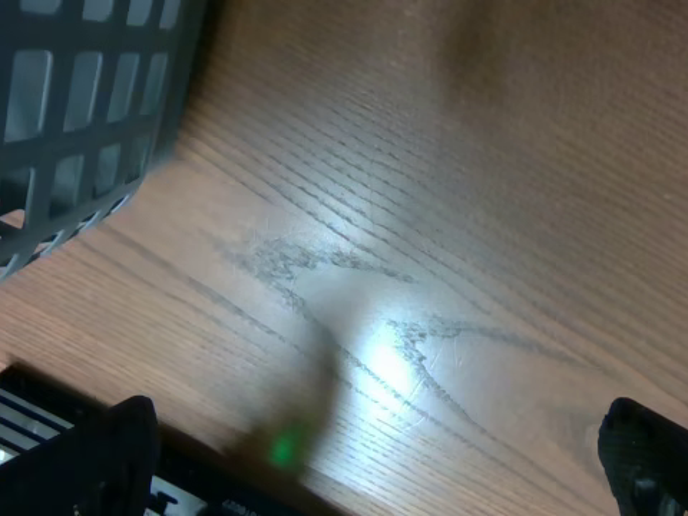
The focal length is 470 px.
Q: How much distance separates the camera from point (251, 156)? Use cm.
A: 25.6cm
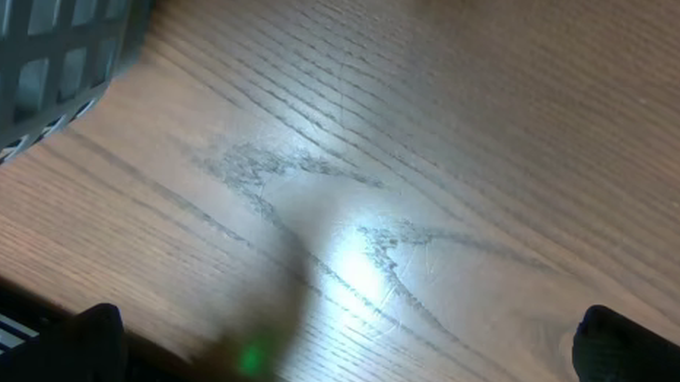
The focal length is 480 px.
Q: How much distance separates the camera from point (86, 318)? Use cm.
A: 8.9cm
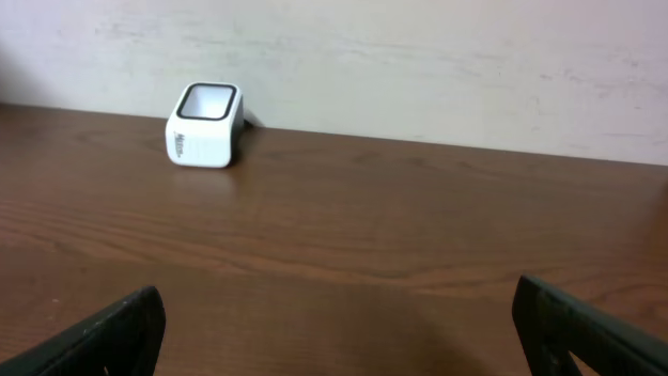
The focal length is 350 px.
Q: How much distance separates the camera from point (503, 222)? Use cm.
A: 42.3cm
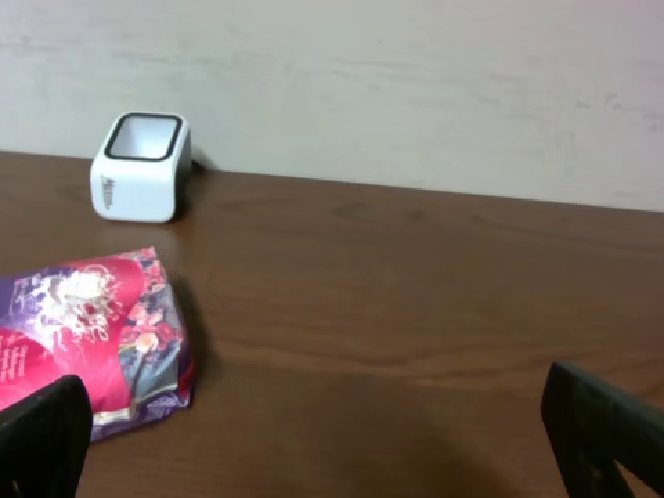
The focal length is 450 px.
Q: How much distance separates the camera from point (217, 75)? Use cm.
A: 55.2cm
